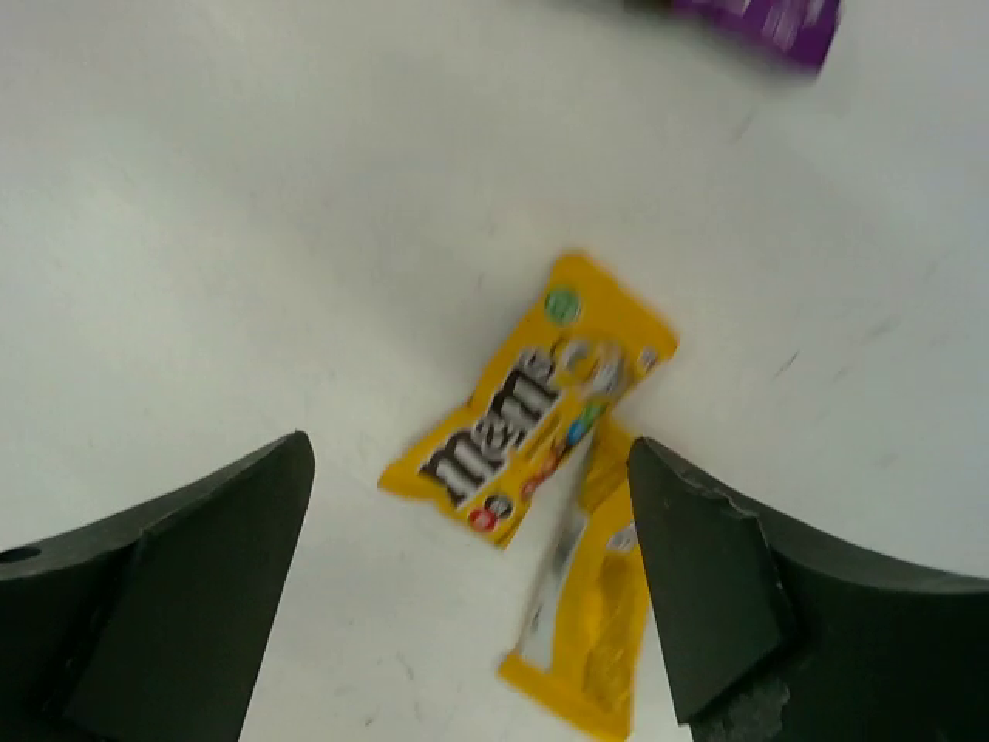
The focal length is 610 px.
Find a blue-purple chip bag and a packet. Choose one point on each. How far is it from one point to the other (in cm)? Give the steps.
Blue-purple chip bag: pixel (798, 30), depth ≈ 22.9 cm
Packet: pixel (584, 343), depth ≈ 25.3 cm
Offset across the image ≈ 14.3 cm
Depth offset = 25.3 - 22.9 = 2.4 cm
Straight-line distance = √(offset across the image² + depth offset²) = √(14.3² + 2.4²) = 14.5 cm
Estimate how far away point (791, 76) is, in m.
0.252
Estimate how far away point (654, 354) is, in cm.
25.9
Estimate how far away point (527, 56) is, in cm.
25.7
